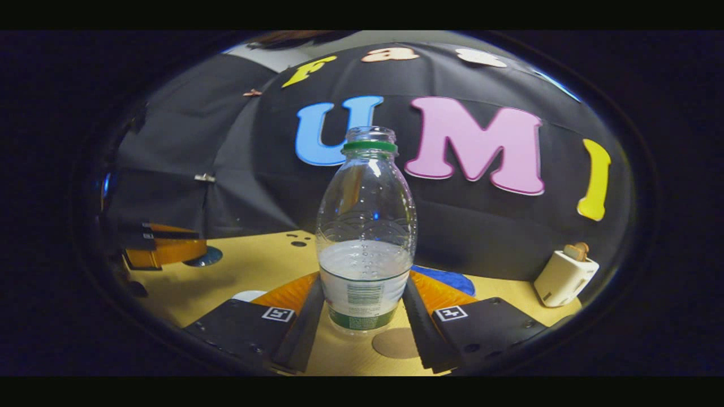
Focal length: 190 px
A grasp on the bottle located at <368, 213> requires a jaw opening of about 5.9 centimeters.
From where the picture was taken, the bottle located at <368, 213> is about 9.5 centimeters away.
